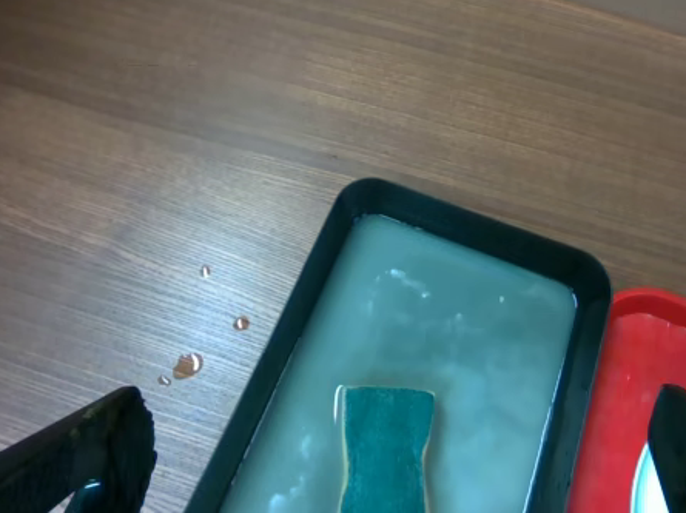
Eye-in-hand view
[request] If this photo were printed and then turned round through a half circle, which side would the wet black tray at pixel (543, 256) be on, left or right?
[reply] left
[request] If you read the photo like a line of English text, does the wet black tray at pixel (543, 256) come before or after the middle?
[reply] after
